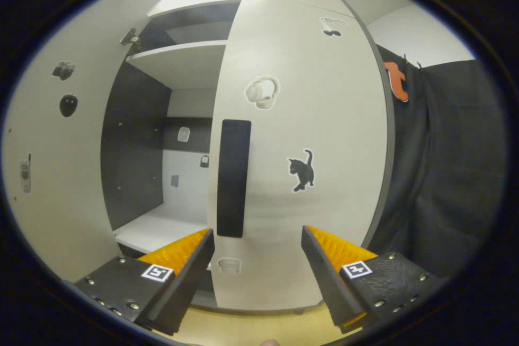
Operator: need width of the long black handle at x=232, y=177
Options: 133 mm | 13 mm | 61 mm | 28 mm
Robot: 28 mm
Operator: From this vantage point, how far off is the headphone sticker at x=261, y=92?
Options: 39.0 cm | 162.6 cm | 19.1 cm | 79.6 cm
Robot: 19.1 cm
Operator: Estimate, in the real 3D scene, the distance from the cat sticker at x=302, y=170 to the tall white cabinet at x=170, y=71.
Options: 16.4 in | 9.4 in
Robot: 16.4 in
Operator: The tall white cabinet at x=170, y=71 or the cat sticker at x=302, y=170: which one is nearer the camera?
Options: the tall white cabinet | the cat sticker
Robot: the cat sticker
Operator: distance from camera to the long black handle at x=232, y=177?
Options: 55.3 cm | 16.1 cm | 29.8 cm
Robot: 16.1 cm
